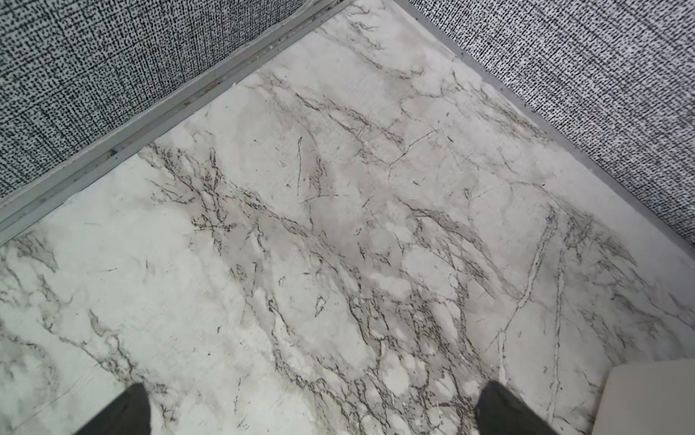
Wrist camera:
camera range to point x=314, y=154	13.1 inches
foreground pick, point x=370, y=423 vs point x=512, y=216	Point x=370, y=423
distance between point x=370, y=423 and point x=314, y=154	8.9 inches
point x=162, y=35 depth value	12.2 inches
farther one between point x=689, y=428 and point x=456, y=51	Point x=456, y=51
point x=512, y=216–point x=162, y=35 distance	15.8 inches
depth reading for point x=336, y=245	12.1 inches
